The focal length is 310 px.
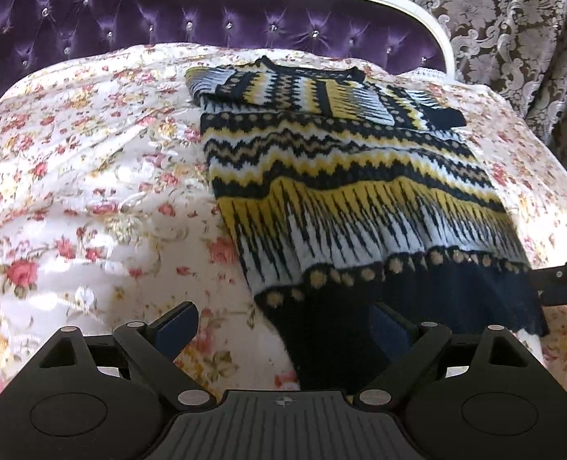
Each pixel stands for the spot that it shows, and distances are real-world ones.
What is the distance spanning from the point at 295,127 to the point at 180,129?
0.124 metres

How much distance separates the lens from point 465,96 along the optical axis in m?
0.608

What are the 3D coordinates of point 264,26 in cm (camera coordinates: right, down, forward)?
(-4.1, -44.9, 56.5)

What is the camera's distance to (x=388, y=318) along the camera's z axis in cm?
11.3

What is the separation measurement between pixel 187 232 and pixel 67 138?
22.8cm

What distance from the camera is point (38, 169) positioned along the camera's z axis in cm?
25.6

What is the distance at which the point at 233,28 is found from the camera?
1.860 ft

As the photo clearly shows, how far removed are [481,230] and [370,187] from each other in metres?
0.130

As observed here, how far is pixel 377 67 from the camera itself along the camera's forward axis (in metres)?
0.609

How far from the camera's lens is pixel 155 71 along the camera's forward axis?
1.330 feet

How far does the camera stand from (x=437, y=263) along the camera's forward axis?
0.732 ft

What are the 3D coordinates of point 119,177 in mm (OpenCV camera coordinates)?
(-141, -46, 235)

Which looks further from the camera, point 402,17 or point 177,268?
point 402,17

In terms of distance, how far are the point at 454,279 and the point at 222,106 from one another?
0.300 meters

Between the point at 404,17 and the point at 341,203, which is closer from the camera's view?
the point at 341,203

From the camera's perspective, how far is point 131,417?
4.9 cm

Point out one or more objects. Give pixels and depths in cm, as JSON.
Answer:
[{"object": "purple tufted headboard", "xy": [163, 16], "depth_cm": 52.2}, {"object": "small knitted sweater", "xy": [345, 176], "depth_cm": 27.2}, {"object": "floral bedspread", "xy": [81, 176], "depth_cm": 24.7}]

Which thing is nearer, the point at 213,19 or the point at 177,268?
the point at 177,268
